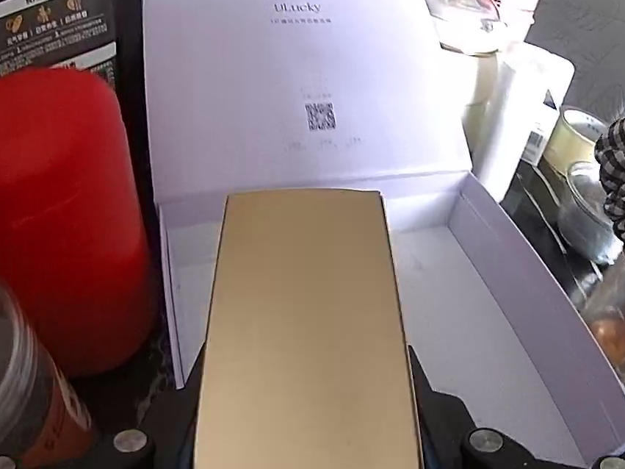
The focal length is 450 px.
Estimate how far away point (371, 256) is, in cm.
11.0
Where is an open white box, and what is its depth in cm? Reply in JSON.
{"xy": [525, 328], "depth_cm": 27.1}
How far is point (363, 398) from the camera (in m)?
0.086
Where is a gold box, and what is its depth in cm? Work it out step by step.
Position in the image: (308, 387)
Endpoints: (200, 389), (413, 389)
Size in pixels = 413 - 200 = 213 px
Actual size ≈ 4.3 cm
Depth = focal length * actual size / size in pixels = 450 * 4.3 / 213 = 9.1 cm
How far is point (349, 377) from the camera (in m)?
0.089
